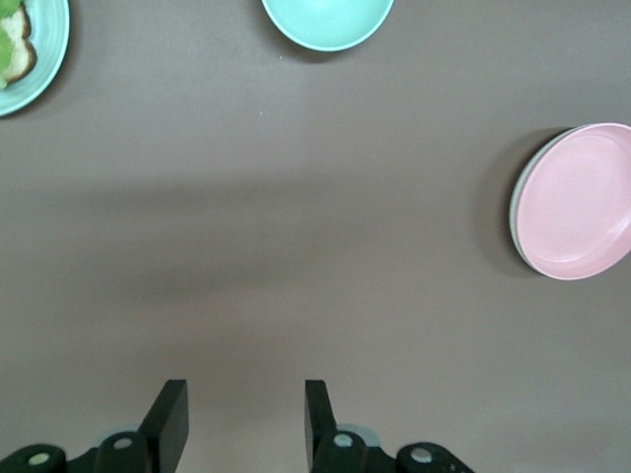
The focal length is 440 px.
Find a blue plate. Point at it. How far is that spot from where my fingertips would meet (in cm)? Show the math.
Where the fingertips would meet: pixel (245, 403), depth ≈ 16.4 cm
Blue plate: pixel (328, 6), depth ≈ 44.2 cm
Forward = object depth − fingertip depth = 44.2 − 16.4 = 27.8 cm
Right of the fingertips ≈ 6.7 cm
Down from the fingertips ≈ -29.7 cm
Straight-line distance = √(forward² + right² + down²) = √(27.8² + 6.7² + (-29.7)²) = 41.2 cm
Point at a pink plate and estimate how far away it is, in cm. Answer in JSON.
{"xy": [571, 196], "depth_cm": 55.3}
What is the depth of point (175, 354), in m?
0.543
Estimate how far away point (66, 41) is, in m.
0.409
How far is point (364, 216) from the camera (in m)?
0.529
